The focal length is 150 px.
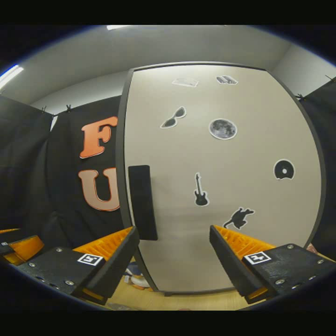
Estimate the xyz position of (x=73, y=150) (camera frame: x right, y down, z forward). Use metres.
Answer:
(-0.530, -0.114, 0.707)

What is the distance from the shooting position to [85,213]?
26.35 inches

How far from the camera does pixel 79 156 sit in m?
0.698

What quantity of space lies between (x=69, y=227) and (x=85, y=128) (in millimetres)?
648

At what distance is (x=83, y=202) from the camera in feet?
2.223

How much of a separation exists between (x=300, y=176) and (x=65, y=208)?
1003 millimetres

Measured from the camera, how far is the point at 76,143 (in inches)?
27.80

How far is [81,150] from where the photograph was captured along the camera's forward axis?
2.289 ft

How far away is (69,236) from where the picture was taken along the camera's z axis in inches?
25.30

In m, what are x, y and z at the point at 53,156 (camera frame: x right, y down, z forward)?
(-0.707, -0.085, 0.714)

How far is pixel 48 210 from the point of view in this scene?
65.6 centimetres

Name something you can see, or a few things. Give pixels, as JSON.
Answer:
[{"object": "handle", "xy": [142, 201]}, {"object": "door", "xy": [228, 186]}]

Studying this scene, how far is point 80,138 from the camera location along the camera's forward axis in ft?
2.320
